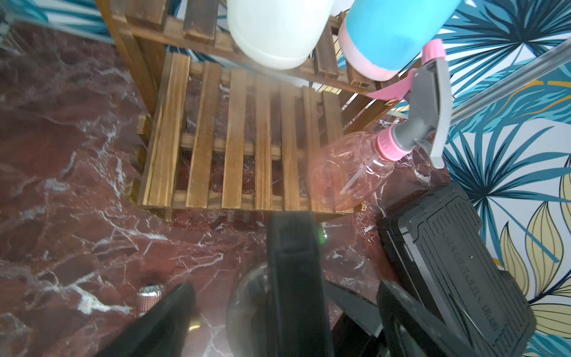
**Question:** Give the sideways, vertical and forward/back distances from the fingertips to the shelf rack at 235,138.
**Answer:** 7.0 centimetres to the left, 0.7 centimetres up and 21.1 centimetres forward, gripper frame.

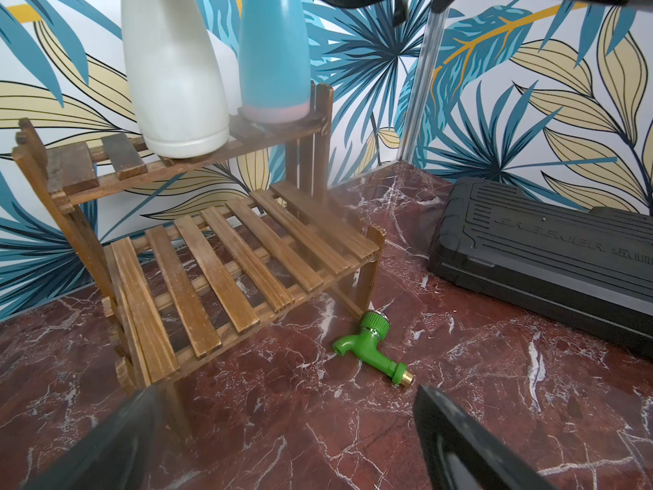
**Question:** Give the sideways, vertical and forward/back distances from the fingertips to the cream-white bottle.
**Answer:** 8.8 centimetres to the left, 9.5 centimetres up and 18.5 centimetres forward, gripper frame.

